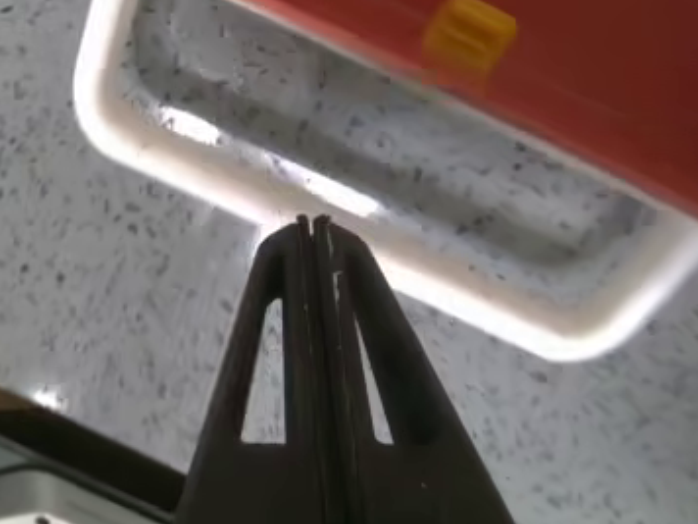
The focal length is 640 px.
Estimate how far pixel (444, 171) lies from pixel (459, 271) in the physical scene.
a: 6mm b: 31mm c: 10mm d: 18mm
b
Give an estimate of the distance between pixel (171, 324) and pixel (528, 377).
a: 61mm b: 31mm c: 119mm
c
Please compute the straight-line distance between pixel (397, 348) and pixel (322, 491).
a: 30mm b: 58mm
a
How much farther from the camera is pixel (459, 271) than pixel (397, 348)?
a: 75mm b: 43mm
a
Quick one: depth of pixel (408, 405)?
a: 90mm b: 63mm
a
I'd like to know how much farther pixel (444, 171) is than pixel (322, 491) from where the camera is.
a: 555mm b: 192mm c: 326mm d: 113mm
d
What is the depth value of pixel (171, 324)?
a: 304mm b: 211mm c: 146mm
b
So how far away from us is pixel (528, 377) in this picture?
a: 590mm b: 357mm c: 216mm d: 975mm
c
